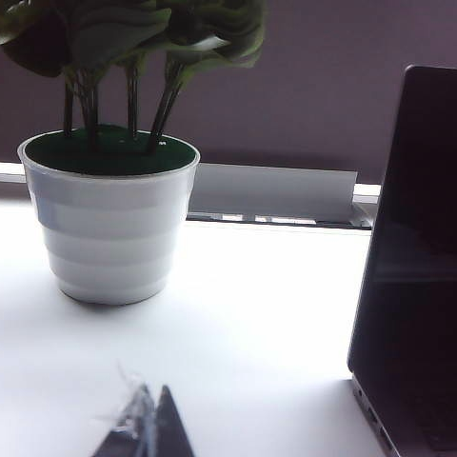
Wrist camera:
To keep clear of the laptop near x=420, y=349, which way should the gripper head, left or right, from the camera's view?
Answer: Left.
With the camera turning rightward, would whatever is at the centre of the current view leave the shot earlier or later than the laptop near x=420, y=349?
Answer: Earlier.
